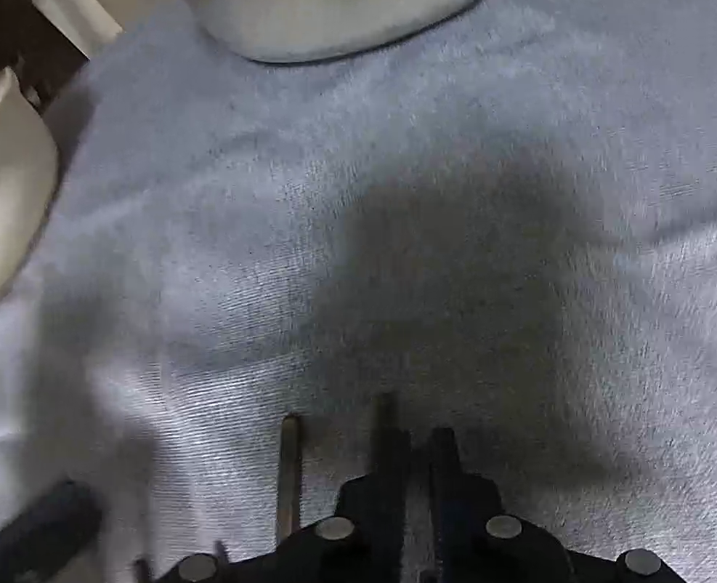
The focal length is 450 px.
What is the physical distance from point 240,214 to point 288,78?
0.264 feet

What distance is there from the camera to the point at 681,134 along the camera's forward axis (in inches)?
5.07

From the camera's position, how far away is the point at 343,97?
18.7cm

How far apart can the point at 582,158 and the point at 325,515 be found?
0.15 m

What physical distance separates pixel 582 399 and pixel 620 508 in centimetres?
3.4

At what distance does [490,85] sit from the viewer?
163mm

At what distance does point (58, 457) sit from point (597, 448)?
0.23 meters

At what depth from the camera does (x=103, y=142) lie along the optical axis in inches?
10.11

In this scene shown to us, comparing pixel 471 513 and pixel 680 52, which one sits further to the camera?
pixel 680 52

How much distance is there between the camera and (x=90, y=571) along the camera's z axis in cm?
14.9

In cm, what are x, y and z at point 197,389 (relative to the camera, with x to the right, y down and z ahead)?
(-6.1, 3.5, 15.7)

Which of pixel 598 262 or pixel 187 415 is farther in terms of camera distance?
pixel 187 415

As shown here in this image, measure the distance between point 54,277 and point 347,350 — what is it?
200mm

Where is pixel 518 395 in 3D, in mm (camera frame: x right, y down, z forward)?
(45, 30, 119)

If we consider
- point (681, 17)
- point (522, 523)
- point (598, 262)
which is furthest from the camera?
point (681, 17)

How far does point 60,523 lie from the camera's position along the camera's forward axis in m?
0.10

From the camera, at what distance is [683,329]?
0.11m

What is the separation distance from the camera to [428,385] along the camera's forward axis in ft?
0.42

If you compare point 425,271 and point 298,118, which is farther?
point 298,118

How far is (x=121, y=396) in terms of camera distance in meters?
0.17

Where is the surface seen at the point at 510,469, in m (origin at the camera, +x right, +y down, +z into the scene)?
(0.042, 0.050, 0.113)

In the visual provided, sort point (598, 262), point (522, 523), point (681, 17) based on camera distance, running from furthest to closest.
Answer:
point (681, 17)
point (598, 262)
point (522, 523)

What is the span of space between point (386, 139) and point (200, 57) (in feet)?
0.56
